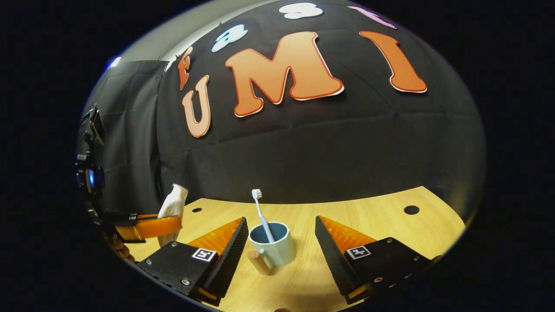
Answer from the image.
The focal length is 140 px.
Does the point at x=247, y=112 appear closer to the camera than the point at x=377, y=152 in this picture?
A: No
B: Yes
A
Work out how far the point at x=307, y=222 is from the point at x=261, y=76.
A: 0.344 meters
B: 0.502 meters
C: 1.071 meters
D: 0.733 meters
B
Depth to the point at x=191, y=235, please.
A: 0.041 meters
B: 0.298 meters
C: 0.079 meters
D: 0.154 meters
B
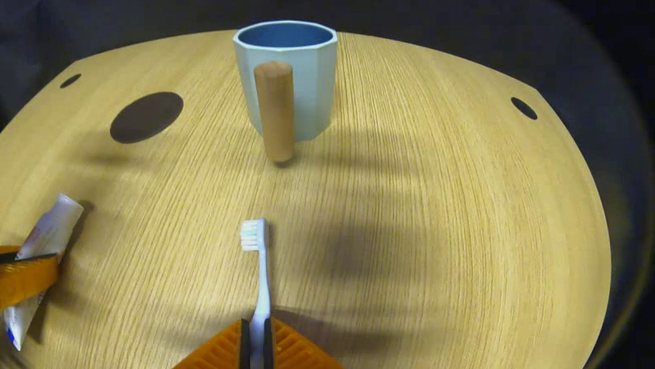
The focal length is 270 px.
Does the point at x=214, y=104 appear closer to the camera than the point at x=342, y=266 in this picture?
A: Yes
B: No
B
Work out how far the point at x=342, y=266 is from the point at x=268, y=126.
A: 0.014 meters
B: 0.057 meters
C: 0.028 meters
D: 0.114 meters
D
Depth to the point at x=268, y=126, please.
A: 0.080 meters
B: 0.037 meters
C: 0.361 meters
D: 0.170 meters
D
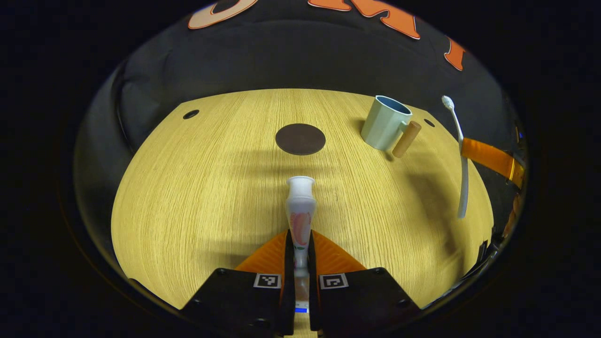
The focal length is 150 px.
Does the point at x=208, y=243 appear closer to the camera than the point at x=256, y=276 in this picture?
A: Yes
B: No
B
Work out how far the point at x=256, y=276 is from the point at x=207, y=217.
A: 0.138 meters
B: 0.091 meters
C: 0.210 meters
D: 0.320 meters
A
Depth to the point at x=381, y=249, please.
A: 0.092 meters
B: 0.228 meters
C: 0.145 meters
C
